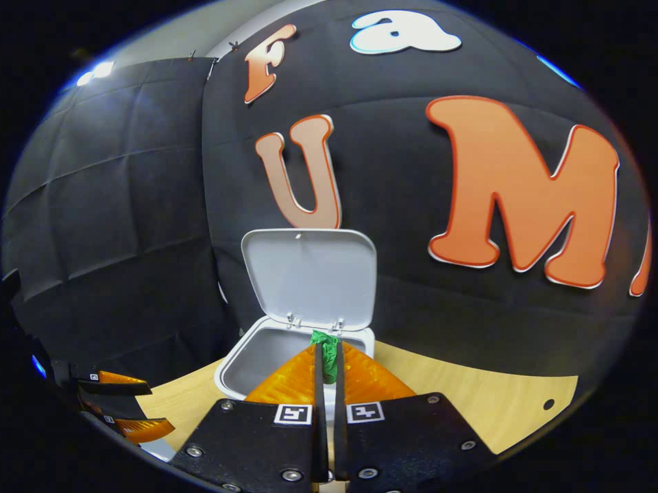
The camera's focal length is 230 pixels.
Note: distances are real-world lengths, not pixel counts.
The Euclidean distance from the point at (238, 146) to the point at (249, 192) measures 7 in.
When the point at (389, 255) and the point at (238, 146) are compared by distance to the camera, the closer is the point at (389, 255).
The distance between the lens and the point at (249, 192) is 26 in.
In this image, the depth of the point at (155, 376) is roughly 20 in.
